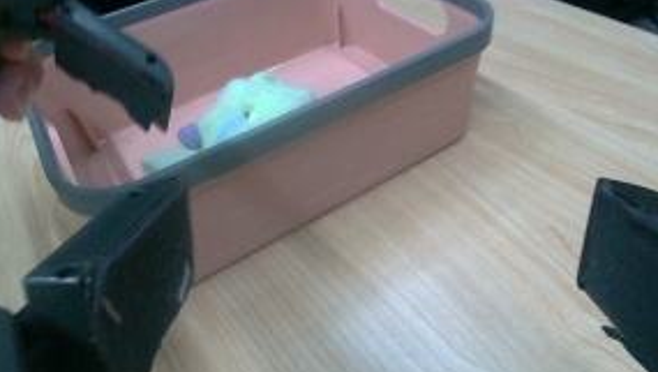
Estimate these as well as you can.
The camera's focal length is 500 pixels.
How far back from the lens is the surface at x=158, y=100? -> 15.4 cm
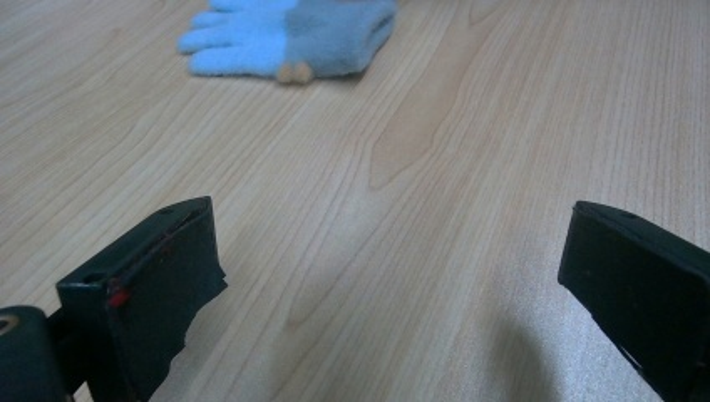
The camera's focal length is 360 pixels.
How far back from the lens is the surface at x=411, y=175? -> 14.4 cm
